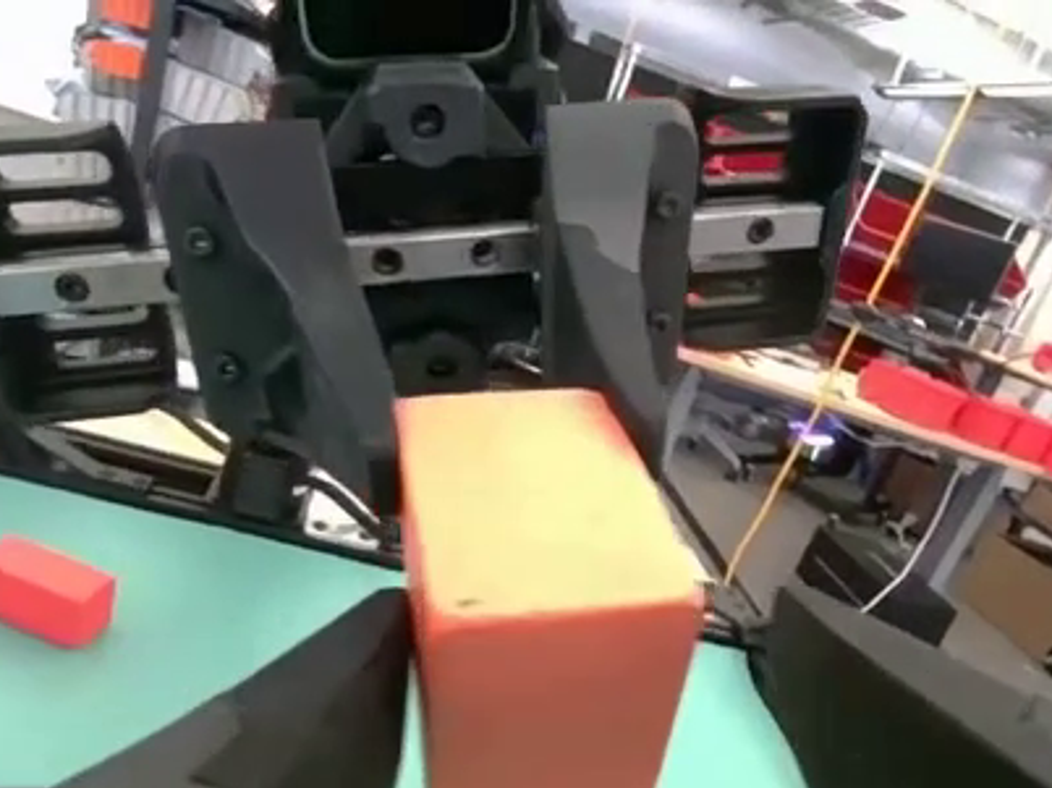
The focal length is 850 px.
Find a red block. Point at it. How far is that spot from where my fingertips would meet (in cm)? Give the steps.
Where the fingertips would meet: pixel (590, 619), depth ≈ 10.9 cm
Red block: pixel (37, 590), depth ≈ 39.0 cm
Ahead = object depth - fingertip depth = 39.0 - 10.9 = 28.1 cm
Right of the fingertips ≈ -22.9 cm
Down from the fingertips ≈ 3.5 cm
Distance = √(ahead² + right² + down²) = √(28.1² + (-22.9)² + 3.5²) = 36.4 cm
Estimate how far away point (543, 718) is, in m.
0.10
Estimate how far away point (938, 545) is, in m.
2.87
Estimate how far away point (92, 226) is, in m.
0.18
